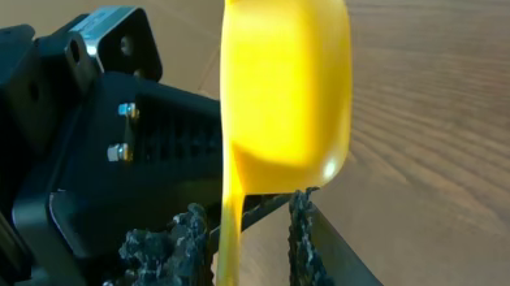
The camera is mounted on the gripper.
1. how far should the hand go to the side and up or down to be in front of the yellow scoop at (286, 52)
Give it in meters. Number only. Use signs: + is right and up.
[+0.012, +0.038]
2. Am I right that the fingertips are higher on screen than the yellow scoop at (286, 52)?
no
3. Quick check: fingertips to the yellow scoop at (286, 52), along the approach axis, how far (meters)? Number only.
0.023
